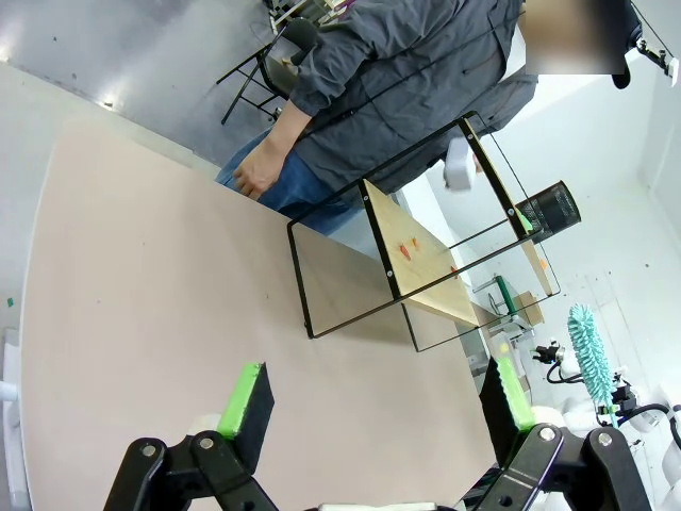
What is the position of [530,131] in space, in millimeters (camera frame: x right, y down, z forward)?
(1221, -835, 2180)

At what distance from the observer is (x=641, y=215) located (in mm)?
2617

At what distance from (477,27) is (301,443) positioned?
0.688m

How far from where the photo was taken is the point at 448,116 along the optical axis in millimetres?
657

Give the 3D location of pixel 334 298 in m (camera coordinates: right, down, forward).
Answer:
(-0.011, 0.066, 0.684)

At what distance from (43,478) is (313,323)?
448 millimetres

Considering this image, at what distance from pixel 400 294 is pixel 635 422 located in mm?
1014

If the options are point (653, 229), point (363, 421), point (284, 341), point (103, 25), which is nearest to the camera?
point (284, 341)

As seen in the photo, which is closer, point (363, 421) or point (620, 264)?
point (363, 421)

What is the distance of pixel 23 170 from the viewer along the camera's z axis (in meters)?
0.846

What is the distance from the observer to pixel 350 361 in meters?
0.632

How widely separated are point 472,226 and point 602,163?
4.019 feet

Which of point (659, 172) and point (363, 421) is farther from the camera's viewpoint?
point (659, 172)

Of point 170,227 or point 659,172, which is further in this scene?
point 659,172

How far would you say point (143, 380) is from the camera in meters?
0.318

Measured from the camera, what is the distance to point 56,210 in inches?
12.10

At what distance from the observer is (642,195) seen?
263.2 centimetres

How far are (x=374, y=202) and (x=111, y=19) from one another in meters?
1.895

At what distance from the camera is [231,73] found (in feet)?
7.192

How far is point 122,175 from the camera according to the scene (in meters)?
0.400

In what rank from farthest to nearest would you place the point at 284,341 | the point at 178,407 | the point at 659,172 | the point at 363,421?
the point at 659,172 → the point at 363,421 → the point at 284,341 → the point at 178,407

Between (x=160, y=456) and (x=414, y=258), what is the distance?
0.548m

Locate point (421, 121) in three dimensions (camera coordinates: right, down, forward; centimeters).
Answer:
(14.6, -25.1, 65.5)
